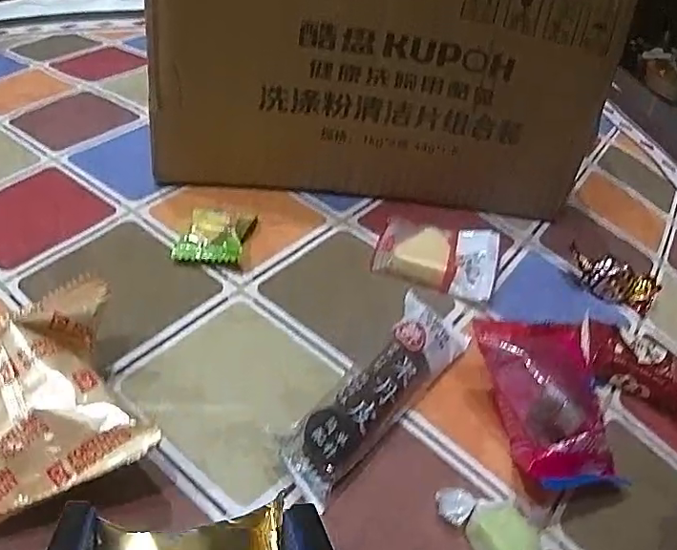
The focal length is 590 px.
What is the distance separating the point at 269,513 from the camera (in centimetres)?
11.4

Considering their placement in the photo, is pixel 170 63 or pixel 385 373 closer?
pixel 385 373

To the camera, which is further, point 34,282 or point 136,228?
point 136,228

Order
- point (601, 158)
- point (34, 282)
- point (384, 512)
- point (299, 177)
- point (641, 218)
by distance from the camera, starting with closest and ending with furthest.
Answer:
point (384, 512)
point (34, 282)
point (299, 177)
point (641, 218)
point (601, 158)

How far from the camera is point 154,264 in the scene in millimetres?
245

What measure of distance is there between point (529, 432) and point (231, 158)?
0.186 metres

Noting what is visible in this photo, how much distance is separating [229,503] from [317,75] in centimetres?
18.7

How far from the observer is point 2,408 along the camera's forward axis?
0.476 ft

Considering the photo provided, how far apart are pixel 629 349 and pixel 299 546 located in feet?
0.647

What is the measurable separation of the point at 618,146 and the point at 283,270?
0.361 meters

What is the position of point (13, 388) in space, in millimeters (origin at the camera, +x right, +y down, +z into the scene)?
(-93, 31, 148)

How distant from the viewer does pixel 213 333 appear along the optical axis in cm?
22.1

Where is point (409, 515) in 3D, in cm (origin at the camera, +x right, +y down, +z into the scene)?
(2.5, 7.6, 17.8)

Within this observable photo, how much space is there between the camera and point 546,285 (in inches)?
11.32

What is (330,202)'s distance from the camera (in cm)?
30.4

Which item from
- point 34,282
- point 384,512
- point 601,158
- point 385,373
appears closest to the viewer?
point 384,512

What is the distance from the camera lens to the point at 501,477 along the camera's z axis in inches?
7.73

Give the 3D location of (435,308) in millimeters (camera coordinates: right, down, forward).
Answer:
(43, 14, 257)

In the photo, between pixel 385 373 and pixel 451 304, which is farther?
pixel 451 304

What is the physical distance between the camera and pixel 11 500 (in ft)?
0.454

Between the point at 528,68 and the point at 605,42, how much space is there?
4.5 cm

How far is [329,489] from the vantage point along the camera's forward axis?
0.175 meters

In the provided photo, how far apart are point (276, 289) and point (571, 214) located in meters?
0.208
